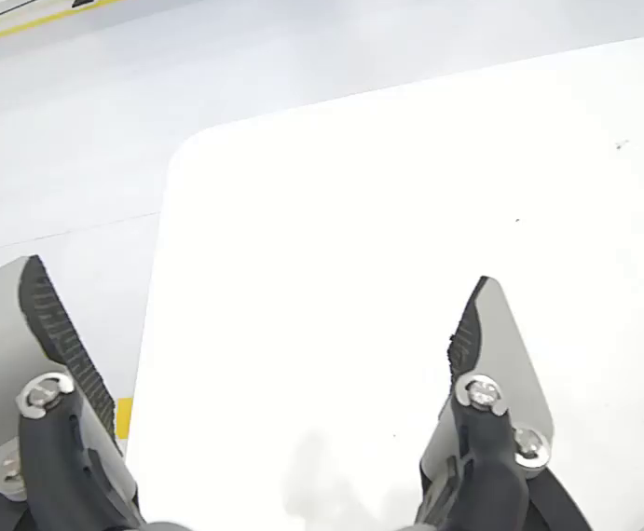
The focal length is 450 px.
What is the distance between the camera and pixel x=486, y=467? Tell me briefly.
The range from the camera to pixel x=486, y=467 is 8.0 centimeters.
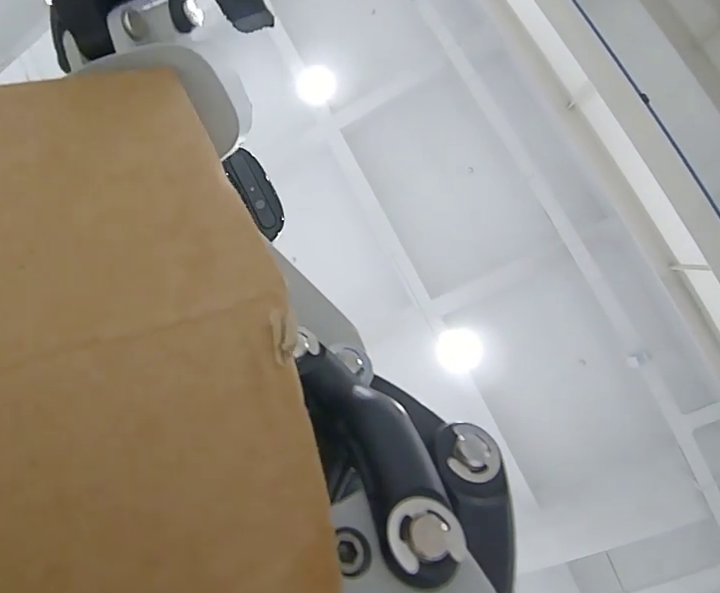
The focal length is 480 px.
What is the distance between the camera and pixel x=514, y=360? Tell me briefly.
The range from the camera to pixel x=514, y=360 is 512.8 centimeters.
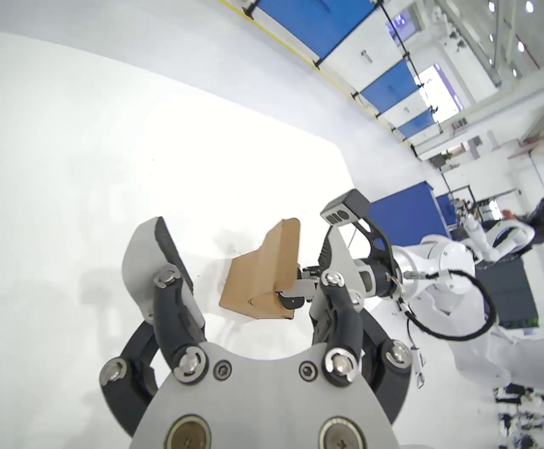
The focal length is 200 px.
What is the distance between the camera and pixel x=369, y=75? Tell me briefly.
The range from the camera to pixel x=369, y=75 is 350.0 centimeters.
